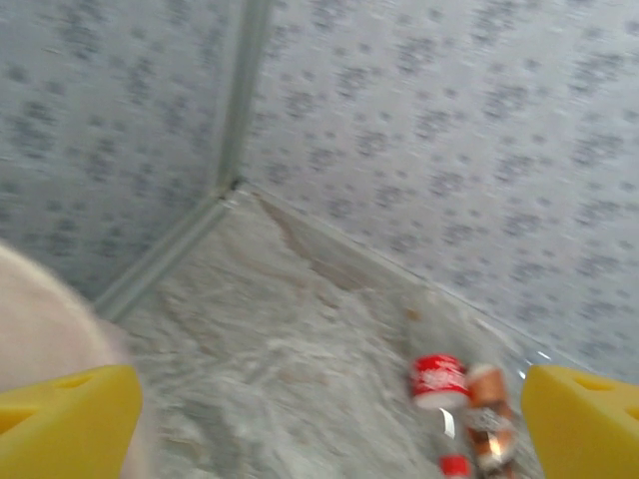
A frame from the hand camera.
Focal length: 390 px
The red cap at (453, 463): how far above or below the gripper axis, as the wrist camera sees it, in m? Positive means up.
-0.326
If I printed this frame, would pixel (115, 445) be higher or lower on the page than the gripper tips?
Lower.
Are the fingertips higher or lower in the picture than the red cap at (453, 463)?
Higher.
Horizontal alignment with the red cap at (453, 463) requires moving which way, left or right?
right
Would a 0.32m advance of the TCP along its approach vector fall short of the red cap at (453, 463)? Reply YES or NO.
NO.
